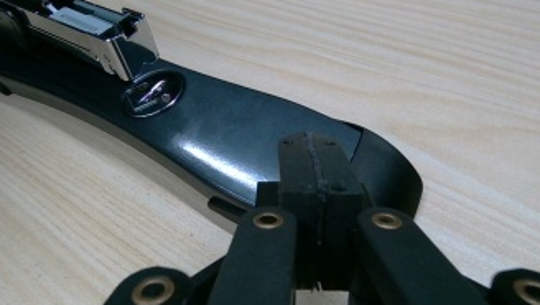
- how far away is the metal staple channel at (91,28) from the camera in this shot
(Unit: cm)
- 13.2 cm.
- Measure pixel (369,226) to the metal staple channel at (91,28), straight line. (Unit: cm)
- 12.3 cm.
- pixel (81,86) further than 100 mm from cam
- Yes.
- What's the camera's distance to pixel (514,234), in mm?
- 115 mm.
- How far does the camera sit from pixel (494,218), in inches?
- 4.7 in.
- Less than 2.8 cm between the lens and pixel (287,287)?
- No.
